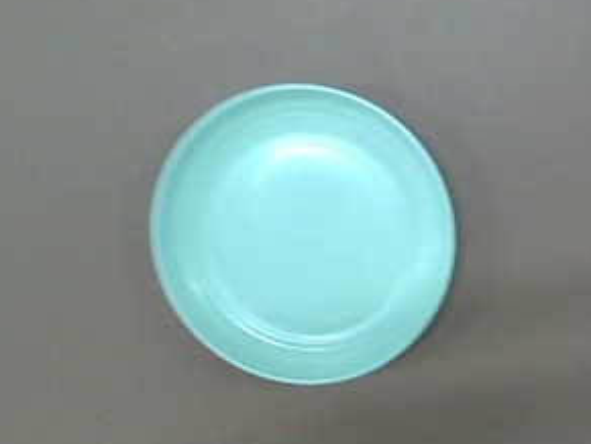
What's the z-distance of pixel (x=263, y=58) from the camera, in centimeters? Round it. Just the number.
54
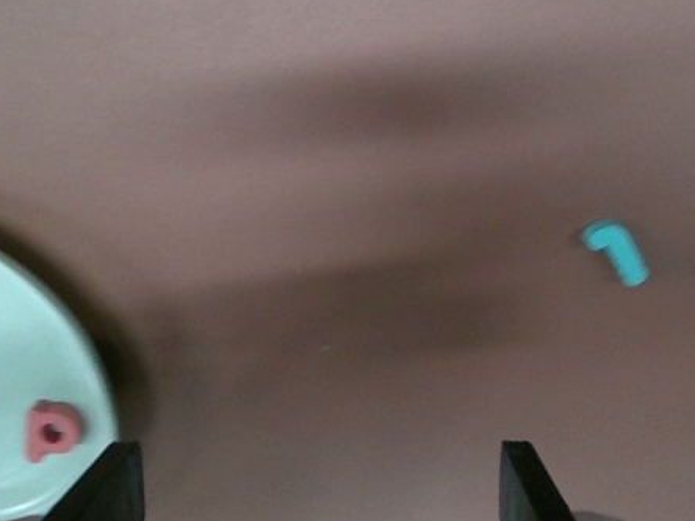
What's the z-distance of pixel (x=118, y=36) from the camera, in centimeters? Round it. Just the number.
24
